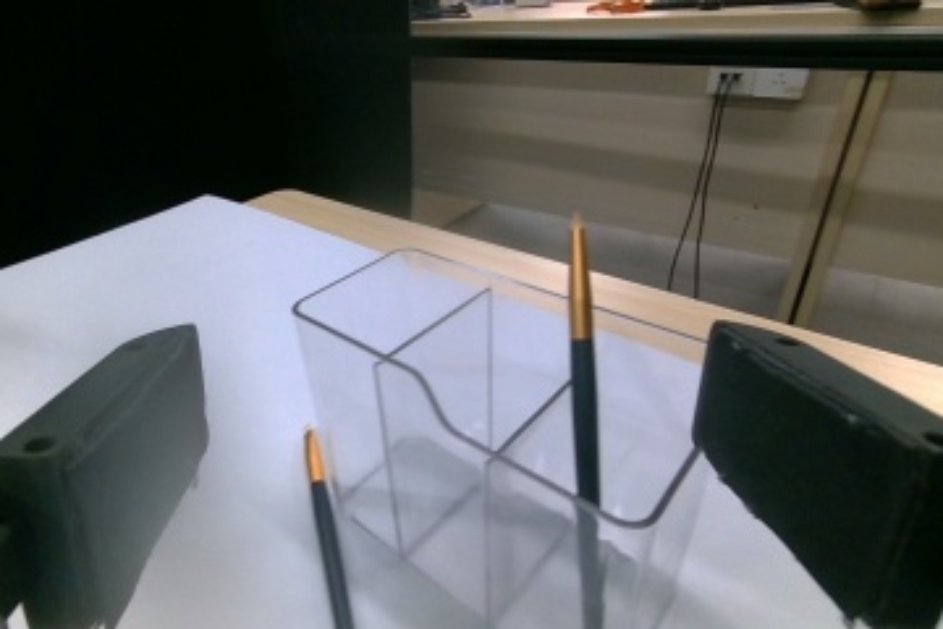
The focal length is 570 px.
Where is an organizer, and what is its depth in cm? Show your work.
Pixel: (433, 339)
Opposite edges: (441, 586), (535, 288)
Size in the image = sqrt((535 - 441)^2 + (586 - 288)^2) = 312 px
Real size ≈ 11.5 cm
Depth = focal length * real size / size in the image = 570 * 11.5 / 312 = 21.0 cm
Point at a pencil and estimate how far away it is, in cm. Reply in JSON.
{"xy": [318, 475], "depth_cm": 25.9}
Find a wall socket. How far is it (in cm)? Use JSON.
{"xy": [776, 85], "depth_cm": 111.4}
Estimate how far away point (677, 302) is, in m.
0.405
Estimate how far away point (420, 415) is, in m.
0.168
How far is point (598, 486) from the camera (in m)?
0.182
